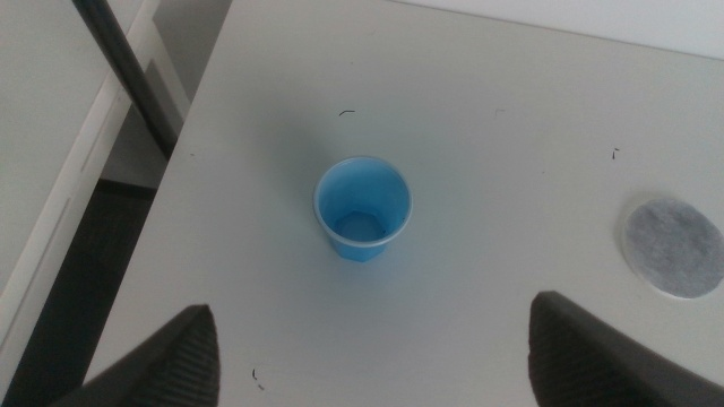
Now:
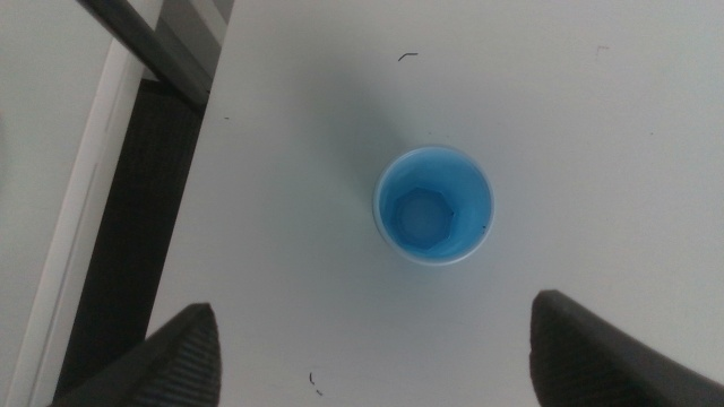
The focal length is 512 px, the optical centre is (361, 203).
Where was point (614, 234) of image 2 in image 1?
[518, 247]
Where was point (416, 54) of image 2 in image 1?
[353, 111]
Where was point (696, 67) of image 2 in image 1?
[572, 123]
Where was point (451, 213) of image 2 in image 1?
[382, 230]
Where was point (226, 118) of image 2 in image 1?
[192, 154]
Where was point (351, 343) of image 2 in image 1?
[292, 341]
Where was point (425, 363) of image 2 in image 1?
[360, 358]
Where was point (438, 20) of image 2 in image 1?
[370, 87]
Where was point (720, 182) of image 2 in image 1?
[599, 207]
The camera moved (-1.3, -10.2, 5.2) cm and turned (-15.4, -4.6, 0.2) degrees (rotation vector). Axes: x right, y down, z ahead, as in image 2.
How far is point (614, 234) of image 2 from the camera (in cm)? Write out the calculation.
In image 1: (518, 247)
Lens distortion: small
With the camera's turn undone = (518, 247) rotated by (15.4, 4.6, -0.2) degrees = (567, 107)
Shift in y = 107 - 234 = -127 px
Pixels from centre = 107 - 203 = -96 px
Depth = (focal length * move down - pixels from centre * move ahead) / shift = (512 * (-10.2) - (-96) * 5.2) / (-127) = (-5222.4 - (-499.2)) / (-127) = -4723.2 / (-127) = 37.2 cm
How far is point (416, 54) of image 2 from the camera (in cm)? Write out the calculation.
In image 1: (353, 111)
Lens distortion: small
With the camera's turn undone = (353, 111) rotated by (15.4, 4.6, -0.2) degrees = (395, -43)
Shift in y = -43 - 54 = -97 px
Pixels from centre = -43 - 203 = -246 px
Depth = (focal length * move down - pixels from centre * move ahead) / shift = (512 * (-10.2) - (-246) * 5.2) / (-97) = (-5222.4 - (-1279.2)) / (-97) = -3943.2 / (-97) = 40.7 cm
